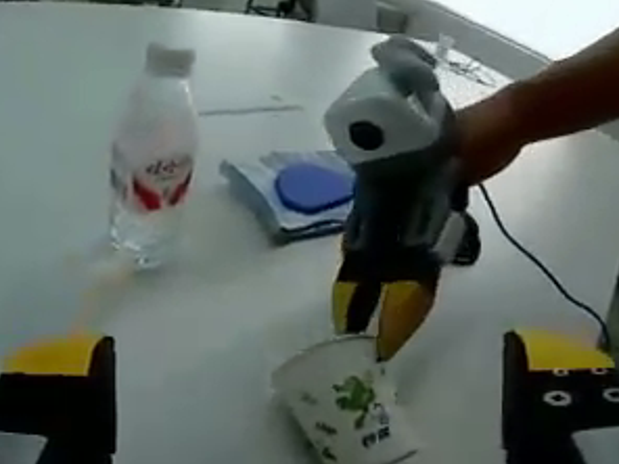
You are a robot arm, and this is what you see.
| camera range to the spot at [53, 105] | 47cm |
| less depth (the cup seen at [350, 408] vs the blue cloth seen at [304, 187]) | The cup |
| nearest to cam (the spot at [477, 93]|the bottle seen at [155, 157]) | The bottle seen at [155, 157] |
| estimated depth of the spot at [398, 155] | 28cm |
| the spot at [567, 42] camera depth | 202cm |
